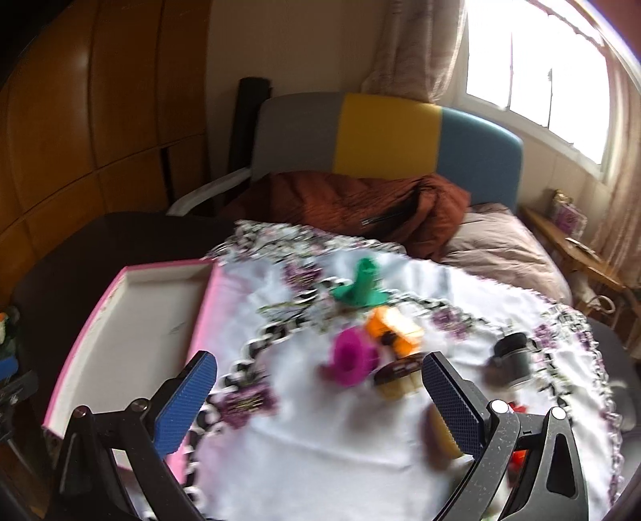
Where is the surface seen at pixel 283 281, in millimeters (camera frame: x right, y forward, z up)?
(-51, 360, -1)

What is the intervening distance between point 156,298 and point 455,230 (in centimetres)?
68.7

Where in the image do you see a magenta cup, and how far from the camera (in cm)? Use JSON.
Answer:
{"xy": [351, 357], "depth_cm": 22.7}

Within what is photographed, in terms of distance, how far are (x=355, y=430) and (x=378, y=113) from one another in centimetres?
95.6

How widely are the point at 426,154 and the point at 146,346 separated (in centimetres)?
94.9

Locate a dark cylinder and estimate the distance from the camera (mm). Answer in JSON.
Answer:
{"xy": [511, 355], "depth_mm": 222}

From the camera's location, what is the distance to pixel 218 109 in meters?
1.10

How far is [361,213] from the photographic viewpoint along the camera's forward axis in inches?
24.83

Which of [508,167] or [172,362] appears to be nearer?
[172,362]

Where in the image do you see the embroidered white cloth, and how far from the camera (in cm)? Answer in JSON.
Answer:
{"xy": [321, 441], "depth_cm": 18.5}

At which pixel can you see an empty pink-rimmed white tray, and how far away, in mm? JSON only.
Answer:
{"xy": [208, 297], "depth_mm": 284}

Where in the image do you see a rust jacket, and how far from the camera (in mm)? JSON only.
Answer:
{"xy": [353, 204], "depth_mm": 679}

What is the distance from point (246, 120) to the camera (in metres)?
0.95

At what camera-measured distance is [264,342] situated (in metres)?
0.28

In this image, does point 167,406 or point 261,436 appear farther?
point 261,436

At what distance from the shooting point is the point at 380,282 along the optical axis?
366 millimetres

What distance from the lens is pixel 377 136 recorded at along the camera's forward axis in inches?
30.48

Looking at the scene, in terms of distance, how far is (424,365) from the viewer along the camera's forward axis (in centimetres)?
10.8

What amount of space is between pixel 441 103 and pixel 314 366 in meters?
1.18

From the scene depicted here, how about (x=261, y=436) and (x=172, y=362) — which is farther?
(x=172, y=362)

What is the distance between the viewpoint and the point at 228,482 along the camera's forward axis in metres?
0.14

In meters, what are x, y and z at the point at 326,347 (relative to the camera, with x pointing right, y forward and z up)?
(0.008, 0.269, -0.074)

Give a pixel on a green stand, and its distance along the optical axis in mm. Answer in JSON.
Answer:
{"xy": [361, 287], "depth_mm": 308}
